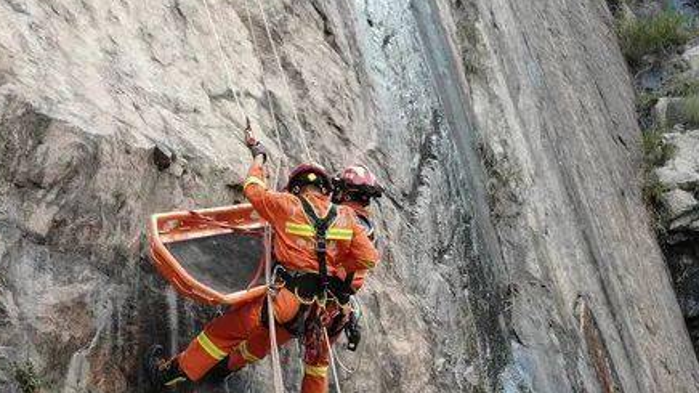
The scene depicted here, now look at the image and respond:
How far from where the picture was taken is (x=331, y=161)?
6586 millimetres

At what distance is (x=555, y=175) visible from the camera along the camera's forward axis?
957 centimetres

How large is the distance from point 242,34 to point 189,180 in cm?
134

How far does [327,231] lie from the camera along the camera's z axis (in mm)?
5207

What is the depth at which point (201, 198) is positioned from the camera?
541cm

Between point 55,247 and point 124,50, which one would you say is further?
point 124,50

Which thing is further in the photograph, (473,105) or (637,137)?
(637,137)

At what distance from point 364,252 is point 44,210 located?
4.54 ft

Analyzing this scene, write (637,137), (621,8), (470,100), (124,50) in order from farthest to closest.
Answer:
(621,8) > (637,137) > (470,100) > (124,50)

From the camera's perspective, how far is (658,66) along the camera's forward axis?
15.6 m

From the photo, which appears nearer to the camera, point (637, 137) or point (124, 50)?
point (124, 50)

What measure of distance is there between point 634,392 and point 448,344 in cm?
280

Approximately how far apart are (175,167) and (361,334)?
4.13ft

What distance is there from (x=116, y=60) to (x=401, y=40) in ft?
9.22

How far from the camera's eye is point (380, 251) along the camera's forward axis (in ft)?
21.8

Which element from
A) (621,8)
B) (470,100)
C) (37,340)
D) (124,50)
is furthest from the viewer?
(621,8)

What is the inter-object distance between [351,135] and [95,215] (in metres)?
2.29

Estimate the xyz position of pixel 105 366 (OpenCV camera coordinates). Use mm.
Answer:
(-950, 664, 4733)

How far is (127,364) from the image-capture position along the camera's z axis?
15.8 ft

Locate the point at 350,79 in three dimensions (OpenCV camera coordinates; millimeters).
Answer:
(8, -677, 7083)

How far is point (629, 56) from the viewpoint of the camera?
1573 cm

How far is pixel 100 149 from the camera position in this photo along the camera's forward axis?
494 cm

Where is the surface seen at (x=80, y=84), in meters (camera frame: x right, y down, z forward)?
(-1.13, -0.47, 5.18)
